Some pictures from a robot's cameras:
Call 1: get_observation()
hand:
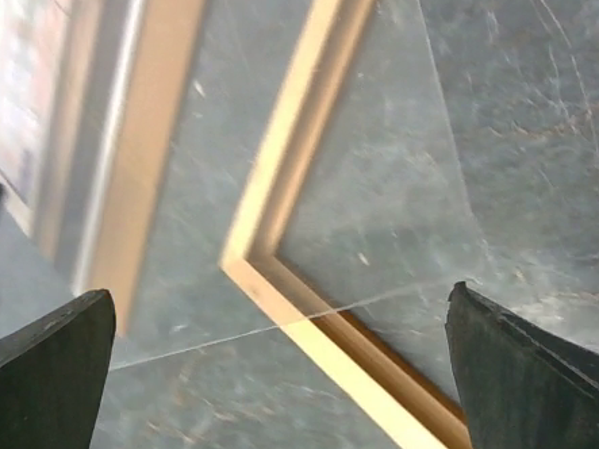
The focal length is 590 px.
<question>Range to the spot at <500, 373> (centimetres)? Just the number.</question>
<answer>11</answer>
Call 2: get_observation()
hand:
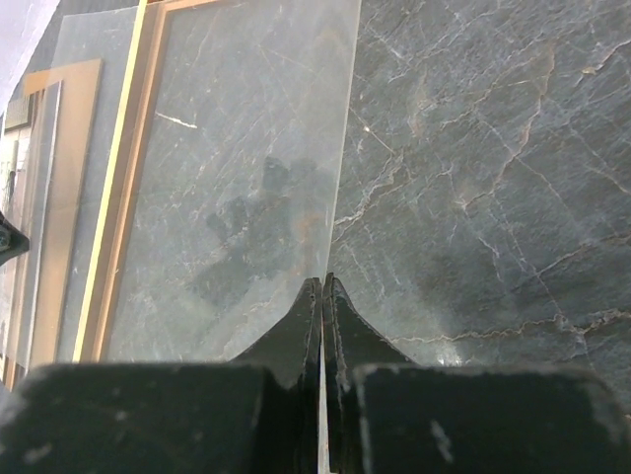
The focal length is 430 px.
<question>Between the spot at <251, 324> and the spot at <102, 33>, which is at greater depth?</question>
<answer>spot at <102, 33></answer>
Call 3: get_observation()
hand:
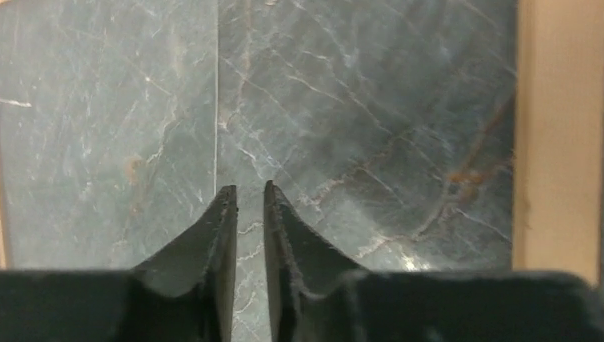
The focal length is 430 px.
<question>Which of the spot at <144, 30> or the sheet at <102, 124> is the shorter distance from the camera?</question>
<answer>spot at <144, 30></answer>
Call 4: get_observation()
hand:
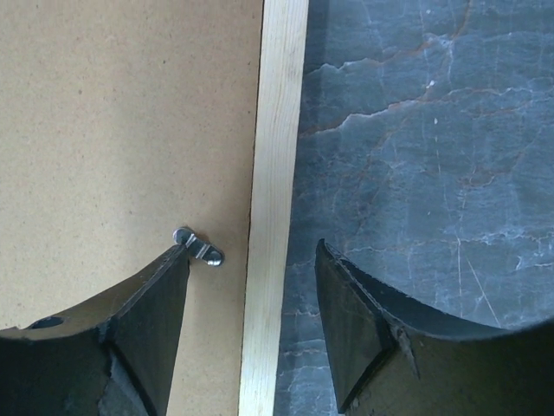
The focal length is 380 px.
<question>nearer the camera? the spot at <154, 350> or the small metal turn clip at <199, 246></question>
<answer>spot at <154, 350></answer>
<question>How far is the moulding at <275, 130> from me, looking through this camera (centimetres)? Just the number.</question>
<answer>15</answer>
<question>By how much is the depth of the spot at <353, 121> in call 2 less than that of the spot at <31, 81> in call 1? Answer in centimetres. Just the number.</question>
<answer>32</answer>
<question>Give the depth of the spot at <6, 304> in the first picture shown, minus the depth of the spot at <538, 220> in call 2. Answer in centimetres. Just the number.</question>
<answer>44</answer>
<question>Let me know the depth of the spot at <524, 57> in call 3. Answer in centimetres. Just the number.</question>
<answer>13</answer>
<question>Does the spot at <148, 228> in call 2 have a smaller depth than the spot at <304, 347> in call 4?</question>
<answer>no</answer>
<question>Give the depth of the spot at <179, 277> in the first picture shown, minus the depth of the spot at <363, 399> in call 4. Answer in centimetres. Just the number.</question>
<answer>29</answer>
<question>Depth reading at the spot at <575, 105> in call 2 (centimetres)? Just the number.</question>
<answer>14</answer>
